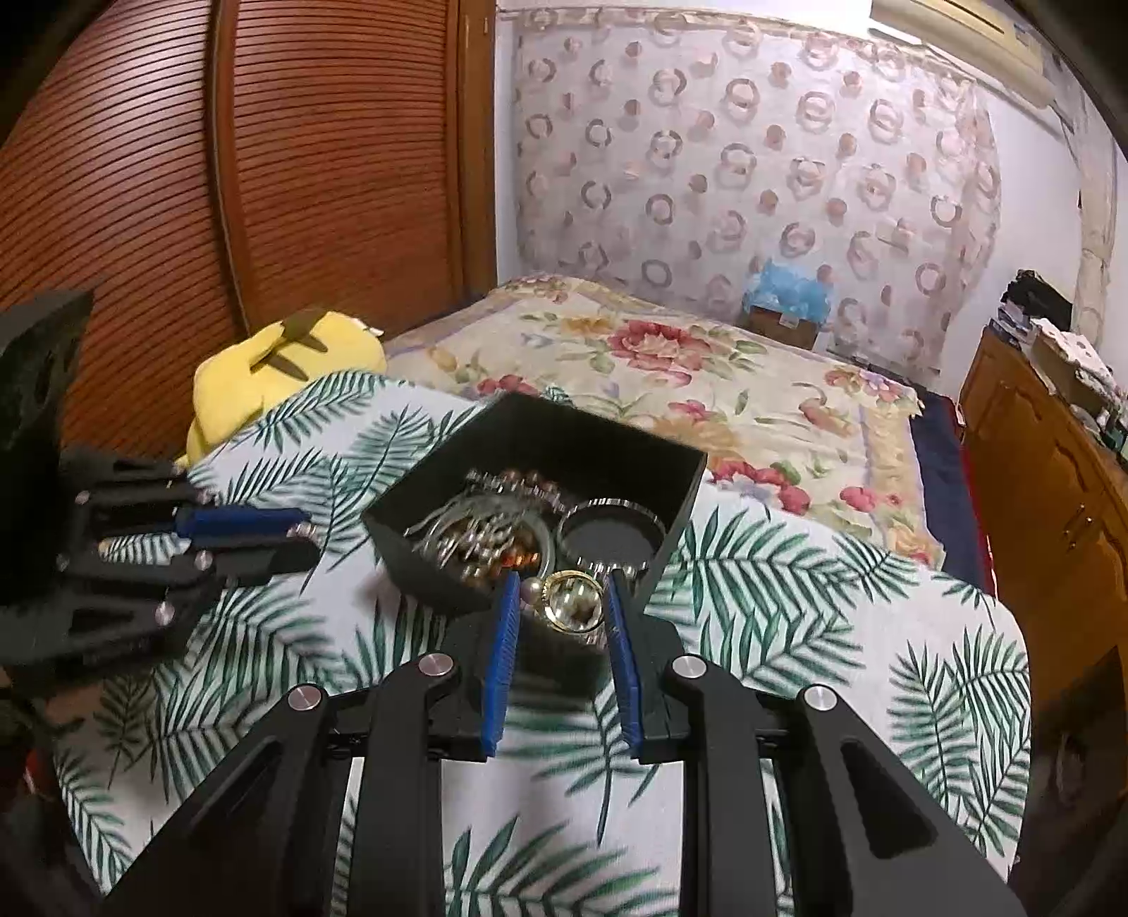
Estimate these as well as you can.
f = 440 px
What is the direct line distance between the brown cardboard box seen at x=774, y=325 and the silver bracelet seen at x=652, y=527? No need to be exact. Around 164 cm
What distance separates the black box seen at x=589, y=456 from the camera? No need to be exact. Around 26 cm
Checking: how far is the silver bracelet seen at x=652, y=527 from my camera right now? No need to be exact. Around 25 cm
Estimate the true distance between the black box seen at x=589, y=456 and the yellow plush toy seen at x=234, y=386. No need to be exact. Around 57 cm
